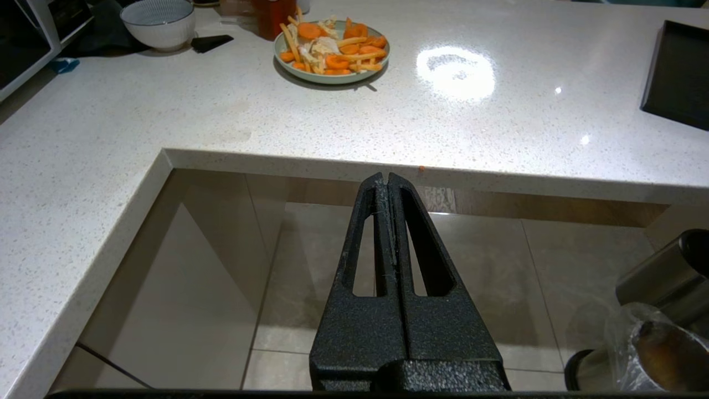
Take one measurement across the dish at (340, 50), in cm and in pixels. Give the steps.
Real span ≈ 19.6 cm
Edges: (274, 50), (389, 50)
Span in pixels = 389 - 274 = 115 px
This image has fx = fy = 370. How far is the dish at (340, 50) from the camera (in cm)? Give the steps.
Depth = focal length × real span / span in pixels = 370 × 19.6 / 115 = 63.1 cm
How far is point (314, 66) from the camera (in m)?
0.575
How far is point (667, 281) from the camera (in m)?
1.109
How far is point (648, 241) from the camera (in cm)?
147.4
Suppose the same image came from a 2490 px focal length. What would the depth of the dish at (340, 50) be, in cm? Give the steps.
Depth = focal length × real span / span in pixels = 2490 × 19.6 / 115 = 424.4 cm
